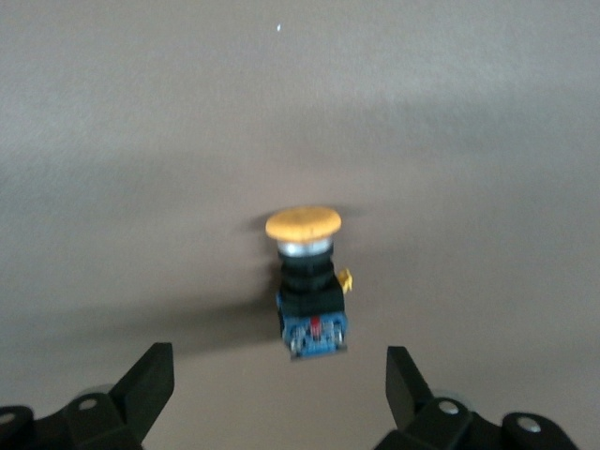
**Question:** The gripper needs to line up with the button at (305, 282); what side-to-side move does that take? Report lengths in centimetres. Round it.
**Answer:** right 1 centimetre

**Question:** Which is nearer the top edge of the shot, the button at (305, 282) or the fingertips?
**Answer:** the button at (305, 282)

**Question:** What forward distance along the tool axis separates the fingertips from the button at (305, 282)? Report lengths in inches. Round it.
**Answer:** 1 inch

